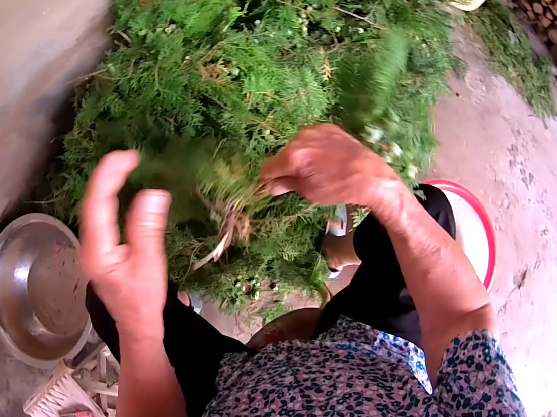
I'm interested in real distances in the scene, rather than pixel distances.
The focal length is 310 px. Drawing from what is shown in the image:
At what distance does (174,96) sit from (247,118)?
14.1 centimetres

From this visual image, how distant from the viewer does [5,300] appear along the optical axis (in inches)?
27.88

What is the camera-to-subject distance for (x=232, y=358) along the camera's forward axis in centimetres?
44.8

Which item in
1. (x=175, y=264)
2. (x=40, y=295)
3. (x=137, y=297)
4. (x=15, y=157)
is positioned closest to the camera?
(x=137, y=297)

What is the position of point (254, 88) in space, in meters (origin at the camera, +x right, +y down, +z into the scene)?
(-0.041, -0.252, 0.613)

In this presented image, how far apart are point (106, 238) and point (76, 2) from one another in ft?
2.765

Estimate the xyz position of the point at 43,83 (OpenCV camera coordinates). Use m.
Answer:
(-0.660, -0.402, 0.666)

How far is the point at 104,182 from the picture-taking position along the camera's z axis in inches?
7.73

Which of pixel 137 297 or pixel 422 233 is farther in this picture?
pixel 422 233

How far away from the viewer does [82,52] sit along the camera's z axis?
72.1cm

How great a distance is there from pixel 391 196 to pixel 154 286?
8.26 inches

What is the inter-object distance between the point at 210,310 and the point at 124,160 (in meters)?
0.680

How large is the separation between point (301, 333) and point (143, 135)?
48.1 cm

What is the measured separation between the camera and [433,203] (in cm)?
42.9

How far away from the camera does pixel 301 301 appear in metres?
0.815

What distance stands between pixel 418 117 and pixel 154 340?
978 mm

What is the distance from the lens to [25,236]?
77.9 centimetres

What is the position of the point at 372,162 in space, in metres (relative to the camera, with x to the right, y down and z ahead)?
(0.083, -0.041, 0.262)

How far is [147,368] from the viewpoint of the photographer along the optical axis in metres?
0.228

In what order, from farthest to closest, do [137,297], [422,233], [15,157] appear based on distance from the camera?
1. [15,157]
2. [422,233]
3. [137,297]

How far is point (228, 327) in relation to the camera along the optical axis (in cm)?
80.4
